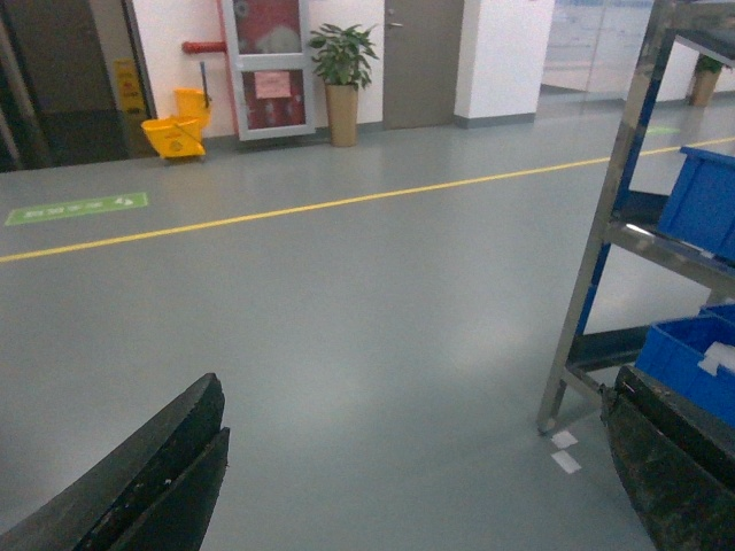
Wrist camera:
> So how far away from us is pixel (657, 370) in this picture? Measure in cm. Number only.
112.3
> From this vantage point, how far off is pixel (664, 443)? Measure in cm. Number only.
8.4
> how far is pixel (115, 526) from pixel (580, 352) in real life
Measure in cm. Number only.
136.6
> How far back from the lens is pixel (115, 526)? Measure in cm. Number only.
6.5
